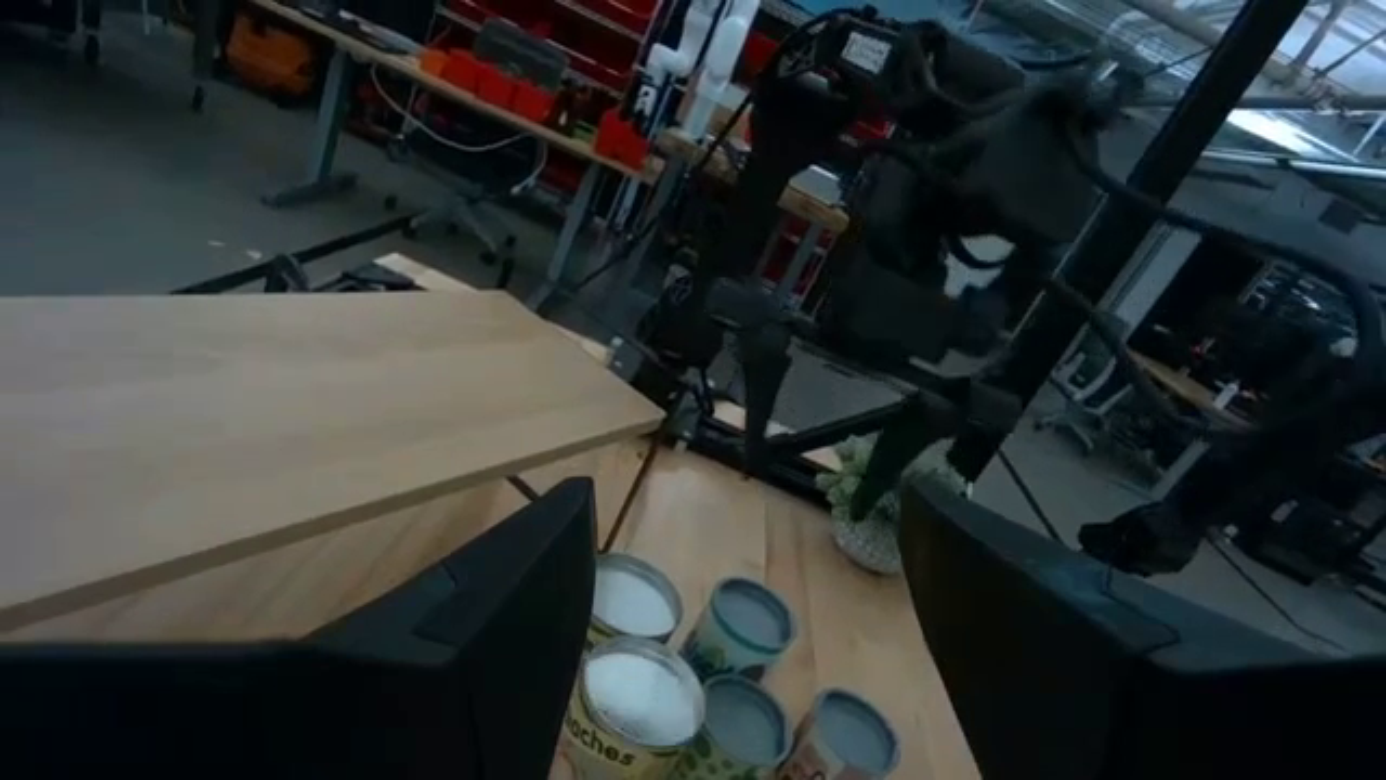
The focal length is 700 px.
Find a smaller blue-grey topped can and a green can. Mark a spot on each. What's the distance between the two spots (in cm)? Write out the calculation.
Smaller blue-grey topped can: at (739, 640), depth ≈ 45.4 cm
Green can: at (743, 744), depth ≈ 41.7 cm
Gap in the image plane ≈ 5.0 cm
Depth gap = 45.4 − 41.7 = 3.7 cm
Total distance = √(gap in the image plane² + depth gap²) = √(5.0² + 3.7²) = 6.2 cm
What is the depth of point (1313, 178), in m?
4.39
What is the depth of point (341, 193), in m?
3.35
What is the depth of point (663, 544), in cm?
64.3
